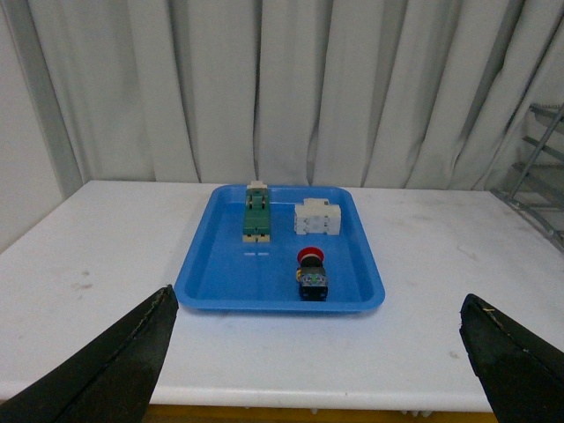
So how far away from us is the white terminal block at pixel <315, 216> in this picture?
58.0cm.

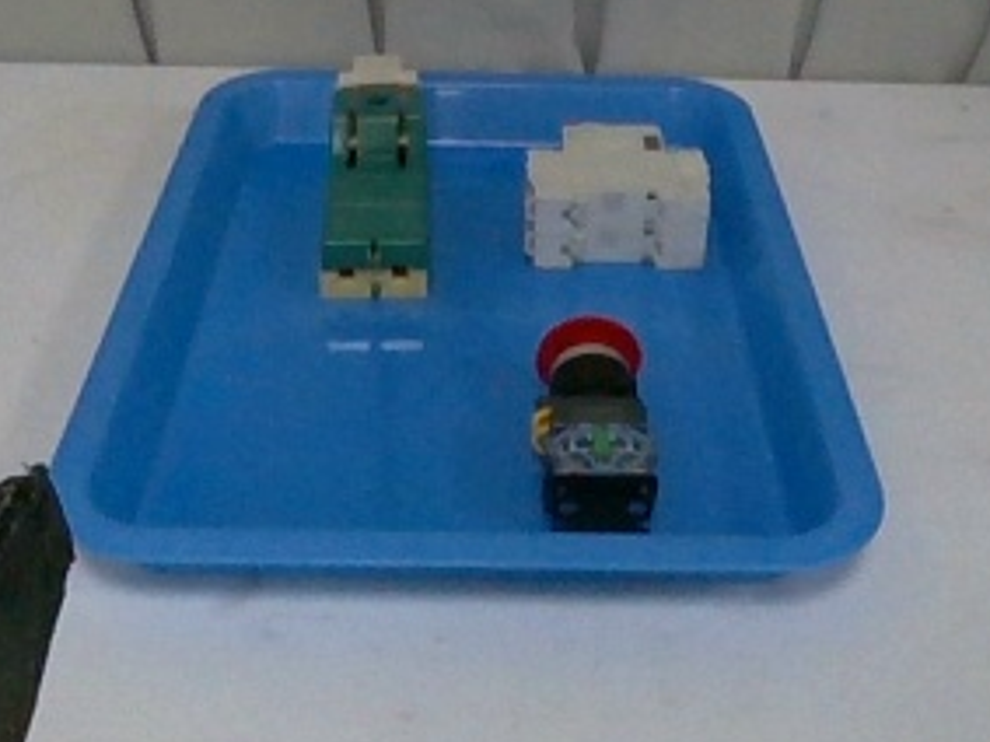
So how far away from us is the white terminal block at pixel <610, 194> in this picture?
58.0cm.

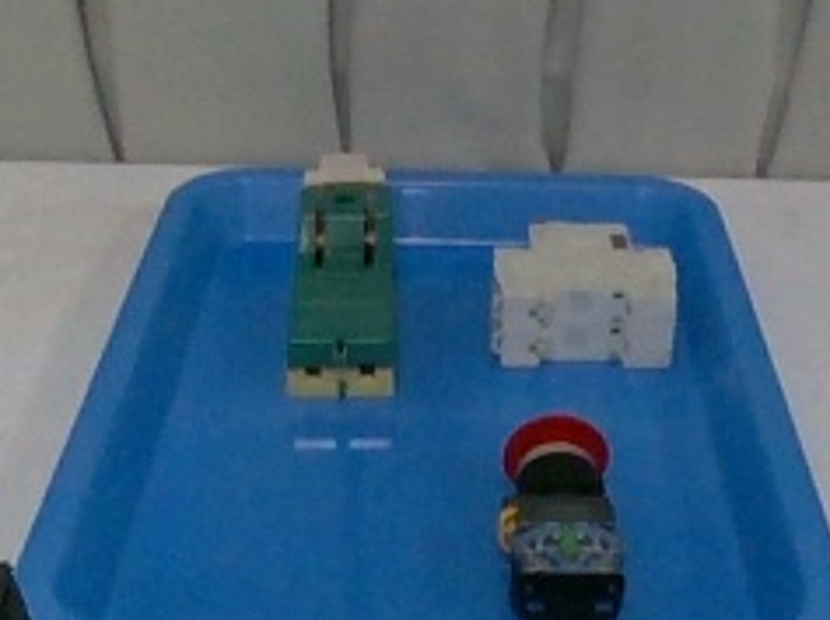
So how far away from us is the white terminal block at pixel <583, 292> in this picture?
57.9cm.

